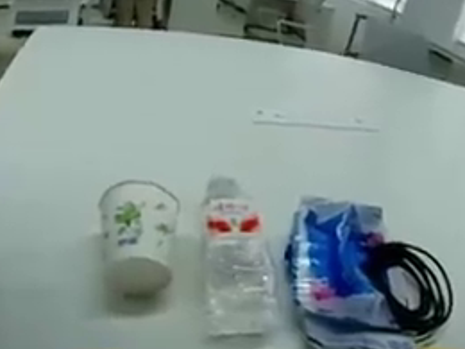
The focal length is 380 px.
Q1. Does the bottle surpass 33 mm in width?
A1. yes

